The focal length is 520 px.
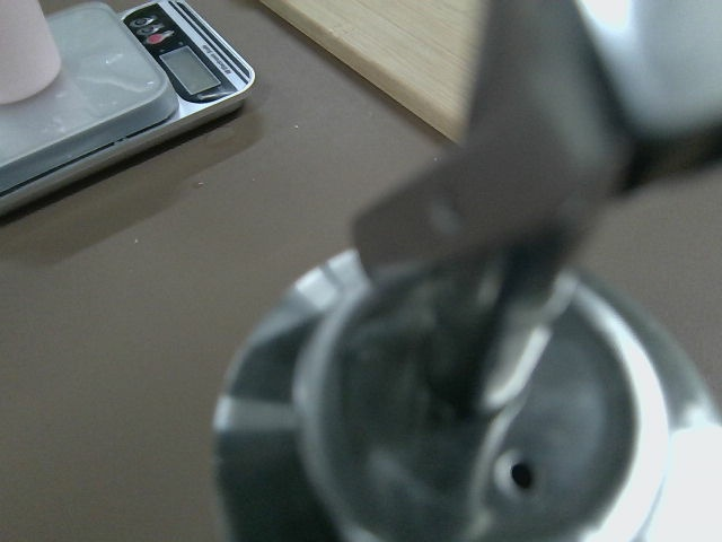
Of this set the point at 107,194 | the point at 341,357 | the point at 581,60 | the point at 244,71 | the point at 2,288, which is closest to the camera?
the point at 581,60

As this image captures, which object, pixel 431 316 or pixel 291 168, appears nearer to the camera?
pixel 431 316

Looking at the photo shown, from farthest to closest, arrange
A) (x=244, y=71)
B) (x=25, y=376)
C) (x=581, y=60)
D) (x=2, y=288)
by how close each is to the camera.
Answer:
(x=244, y=71), (x=2, y=288), (x=25, y=376), (x=581, y=60)

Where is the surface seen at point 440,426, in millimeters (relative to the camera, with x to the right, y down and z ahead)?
(25, 51, 170)

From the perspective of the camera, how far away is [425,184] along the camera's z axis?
0.153 metres

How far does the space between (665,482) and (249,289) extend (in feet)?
0.644

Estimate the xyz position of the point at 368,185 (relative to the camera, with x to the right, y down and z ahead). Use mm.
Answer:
(3, -49, 306)

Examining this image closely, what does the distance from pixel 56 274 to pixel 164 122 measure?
0.356 feet

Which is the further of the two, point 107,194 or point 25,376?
point 107,194

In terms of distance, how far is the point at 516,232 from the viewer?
12.2cm

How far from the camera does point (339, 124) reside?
1.111 feet

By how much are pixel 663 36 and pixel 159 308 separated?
24.0 cm

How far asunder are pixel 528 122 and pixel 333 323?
0.344 ft

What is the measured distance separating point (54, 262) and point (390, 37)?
0.259m

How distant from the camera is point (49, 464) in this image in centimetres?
22.2

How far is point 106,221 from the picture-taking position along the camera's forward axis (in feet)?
0.987

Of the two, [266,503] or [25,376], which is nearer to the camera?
[266,503]

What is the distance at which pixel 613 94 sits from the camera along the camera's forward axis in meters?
0.100

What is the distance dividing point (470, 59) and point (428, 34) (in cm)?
4.1

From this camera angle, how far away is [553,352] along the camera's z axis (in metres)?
0.197

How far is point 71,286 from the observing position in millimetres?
276

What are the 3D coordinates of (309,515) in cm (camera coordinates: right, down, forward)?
(-1.6, 7.6, 16.0)

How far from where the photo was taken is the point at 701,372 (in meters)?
0.230
